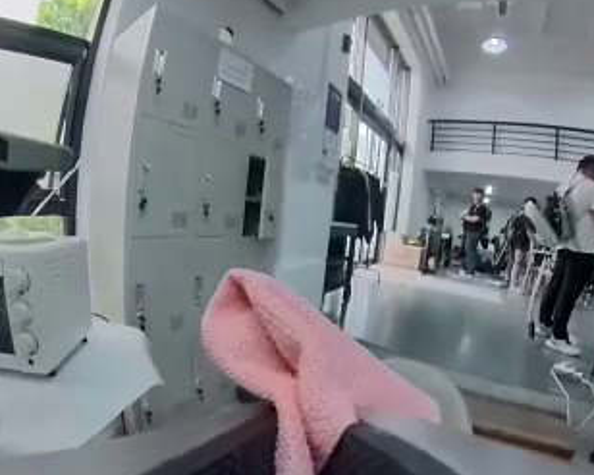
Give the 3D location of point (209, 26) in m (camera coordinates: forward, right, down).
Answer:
(1.567, -0.543, -1.310)

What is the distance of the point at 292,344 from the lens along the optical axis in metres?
0.106

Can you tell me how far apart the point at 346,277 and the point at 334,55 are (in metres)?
2.273

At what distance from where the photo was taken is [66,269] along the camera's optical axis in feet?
1.809

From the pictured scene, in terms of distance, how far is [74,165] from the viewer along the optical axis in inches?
50.55

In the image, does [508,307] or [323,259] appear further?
[508,307]

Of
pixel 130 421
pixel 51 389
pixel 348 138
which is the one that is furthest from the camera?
pixel 348 138

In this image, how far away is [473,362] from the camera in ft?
5.274

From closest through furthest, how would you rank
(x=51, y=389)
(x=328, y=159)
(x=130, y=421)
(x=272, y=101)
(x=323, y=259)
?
(x=51, y=389)
(x=130, y=421)
(x=272, y=101)
(x=323, y=259)
(x=328, y=159)

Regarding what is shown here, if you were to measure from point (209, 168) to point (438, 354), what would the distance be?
1.773m

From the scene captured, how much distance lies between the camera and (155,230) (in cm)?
106.5

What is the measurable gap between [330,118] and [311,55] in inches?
25.36

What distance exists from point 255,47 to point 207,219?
4.707 feet

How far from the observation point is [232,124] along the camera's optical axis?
1302 mm

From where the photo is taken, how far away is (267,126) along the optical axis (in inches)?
58.84

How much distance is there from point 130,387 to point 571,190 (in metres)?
2.924

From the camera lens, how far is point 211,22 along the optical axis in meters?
1.575

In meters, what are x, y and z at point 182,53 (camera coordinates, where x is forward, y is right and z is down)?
(1.030, -0.458, -0.740)

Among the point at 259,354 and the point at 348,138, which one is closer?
the point at 259,354

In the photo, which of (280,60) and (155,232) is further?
(280,60)

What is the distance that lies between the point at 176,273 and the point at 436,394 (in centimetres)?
104.1

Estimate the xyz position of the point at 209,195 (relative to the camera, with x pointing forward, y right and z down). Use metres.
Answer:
(1.258, -0.387, -0.186)

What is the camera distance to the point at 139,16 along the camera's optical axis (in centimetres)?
120.0
